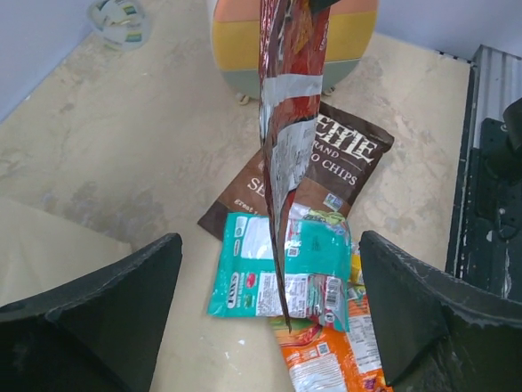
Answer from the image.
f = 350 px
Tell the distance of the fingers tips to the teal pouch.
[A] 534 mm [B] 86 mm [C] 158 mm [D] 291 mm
[D] 291 mm

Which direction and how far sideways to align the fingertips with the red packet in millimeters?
Right by 12 mm.

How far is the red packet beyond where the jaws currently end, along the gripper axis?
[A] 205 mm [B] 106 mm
[B] 106 mm

